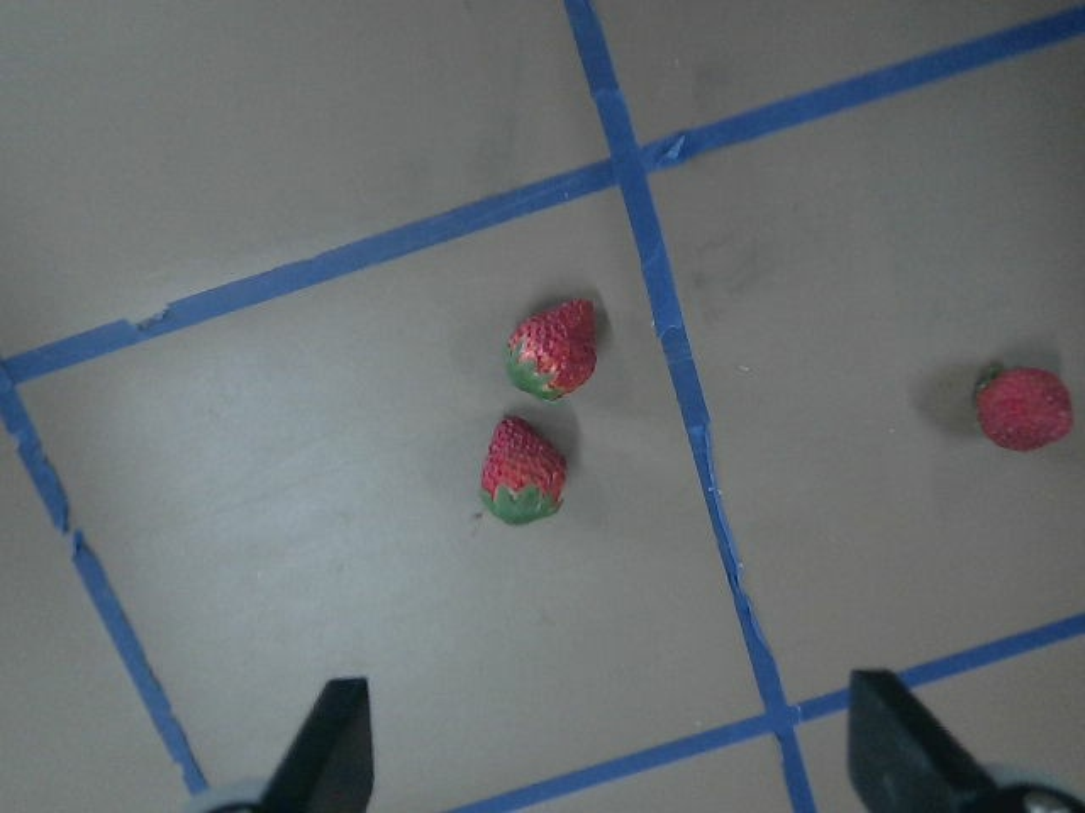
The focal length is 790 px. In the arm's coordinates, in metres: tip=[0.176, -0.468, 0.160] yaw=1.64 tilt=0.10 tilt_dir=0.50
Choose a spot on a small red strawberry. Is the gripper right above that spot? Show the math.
Small red strawberry: pixel (526, 466)
Spot straight below the gripper: (566, 497)
Error right in the picture ≈ -0.014 m
Error up in the picture ≈ 0.014 m
Picture right, in the arm's axes = (cos(yaw), sin(yaw)) = (cos(1.64), sin(1.64)) = (-0.069, 0.998)
Picture up, in the arm's axes = (-sin(yaw), cos(yaw)) = (-0.998, -0.069)
Move = error right × picture right + error up × picture up = -0.014 × (-0.069, 0.998) + 0.014 × (-0.998, -0.069) = (-0.013, -0.015) m
New position = tip + move = (0.176, -0.468) + (-0.013, -0.015) = (0.163, -0.483) m
Distance to move = √((-0.013)² + (-0.015)²) = 0.01985 m
Lined up (within 0.02 m)? 0.01985 < 0.02, so yes
